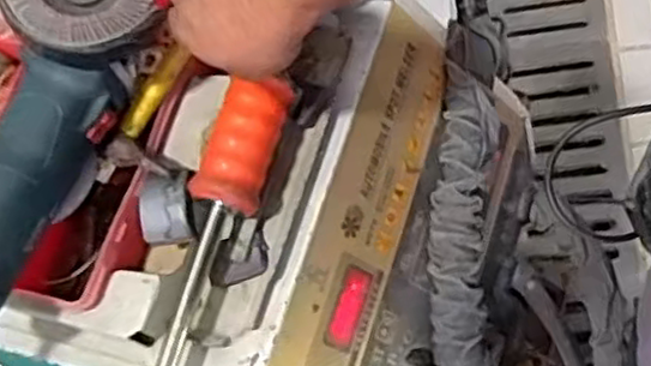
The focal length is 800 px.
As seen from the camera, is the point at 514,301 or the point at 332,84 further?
the point at 514,301

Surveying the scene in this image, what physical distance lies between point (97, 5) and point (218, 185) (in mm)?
144

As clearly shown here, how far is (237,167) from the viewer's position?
0.620 metres

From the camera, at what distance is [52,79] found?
0.604 metres

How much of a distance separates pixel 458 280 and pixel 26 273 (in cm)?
33.4

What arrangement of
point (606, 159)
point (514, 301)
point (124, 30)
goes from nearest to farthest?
point (124, 30) < point (514, 301) < point (606, 159)

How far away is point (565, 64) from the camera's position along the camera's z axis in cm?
160.8

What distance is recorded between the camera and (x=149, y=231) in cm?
63.2

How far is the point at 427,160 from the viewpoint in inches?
28.39

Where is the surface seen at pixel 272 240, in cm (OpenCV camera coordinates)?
(-3.9, 4.5, 63.6)

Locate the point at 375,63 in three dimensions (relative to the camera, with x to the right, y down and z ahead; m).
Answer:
(0.044, -0.099, 0.684)

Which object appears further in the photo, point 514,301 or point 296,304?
point 514,301

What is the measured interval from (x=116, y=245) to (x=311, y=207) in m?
0.146

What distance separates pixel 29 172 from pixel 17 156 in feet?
0.041

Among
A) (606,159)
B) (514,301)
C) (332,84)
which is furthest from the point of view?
(606,159)

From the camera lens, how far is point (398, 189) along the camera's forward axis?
692 mm

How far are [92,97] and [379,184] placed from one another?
8.84 inches

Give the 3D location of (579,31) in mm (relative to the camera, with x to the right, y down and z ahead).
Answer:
(515, -309, 1611)

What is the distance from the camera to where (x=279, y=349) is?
61.4 centimetres

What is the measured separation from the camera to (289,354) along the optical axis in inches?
24.28

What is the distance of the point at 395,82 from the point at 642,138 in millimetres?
961

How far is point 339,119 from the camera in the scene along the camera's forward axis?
0.665 metres

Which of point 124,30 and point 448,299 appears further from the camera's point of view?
point 448,299
